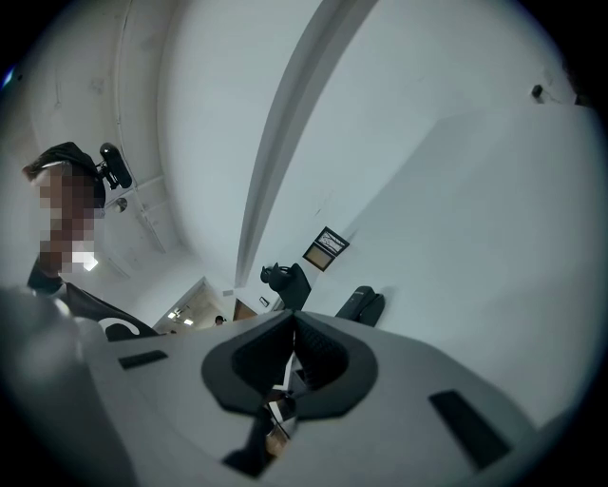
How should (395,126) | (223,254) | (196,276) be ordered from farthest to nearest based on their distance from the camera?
(196,276) → (223,254) → (395,126)

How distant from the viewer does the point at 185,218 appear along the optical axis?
1765 mm

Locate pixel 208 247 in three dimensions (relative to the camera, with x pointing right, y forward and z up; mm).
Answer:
(-1343, 1927, -73)

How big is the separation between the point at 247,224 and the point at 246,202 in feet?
1.00

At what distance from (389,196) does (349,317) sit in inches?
21.53

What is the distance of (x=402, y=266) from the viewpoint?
26.5 centimetres

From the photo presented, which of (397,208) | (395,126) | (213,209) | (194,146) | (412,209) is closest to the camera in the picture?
(412,209)

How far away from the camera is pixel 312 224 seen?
1.06 m

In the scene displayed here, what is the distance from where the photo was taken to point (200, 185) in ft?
3.78

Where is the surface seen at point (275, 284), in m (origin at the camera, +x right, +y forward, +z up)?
(-0.191, 1.096, -0.329)

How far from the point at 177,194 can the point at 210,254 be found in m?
1.00

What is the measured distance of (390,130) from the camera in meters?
0.51

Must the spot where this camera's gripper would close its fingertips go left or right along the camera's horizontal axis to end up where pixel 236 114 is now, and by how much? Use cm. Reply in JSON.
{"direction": "left", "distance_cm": 35.5}

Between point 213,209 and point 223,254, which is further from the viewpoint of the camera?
point 223,254

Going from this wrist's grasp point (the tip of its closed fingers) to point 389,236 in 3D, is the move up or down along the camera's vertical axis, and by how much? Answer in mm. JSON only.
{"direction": "up", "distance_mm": 72}

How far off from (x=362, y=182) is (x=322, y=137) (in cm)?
32.9

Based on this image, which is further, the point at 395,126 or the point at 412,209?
the point at 395,126

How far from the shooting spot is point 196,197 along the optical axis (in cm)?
130.7

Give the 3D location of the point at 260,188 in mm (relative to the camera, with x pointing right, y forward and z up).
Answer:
(-289, 1021, 404)

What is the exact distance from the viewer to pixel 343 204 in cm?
86.1

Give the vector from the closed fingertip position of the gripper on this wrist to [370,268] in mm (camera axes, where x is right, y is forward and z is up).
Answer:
(207, 269, -19)

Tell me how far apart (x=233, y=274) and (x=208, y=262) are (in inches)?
28.76

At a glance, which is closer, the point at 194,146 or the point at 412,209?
the point at 412,209

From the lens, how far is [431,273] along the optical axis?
0.600ft

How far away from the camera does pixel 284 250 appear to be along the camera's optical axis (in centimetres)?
138.3

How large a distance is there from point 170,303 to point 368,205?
3210 millimetres

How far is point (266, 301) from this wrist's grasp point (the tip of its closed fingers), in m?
2.64
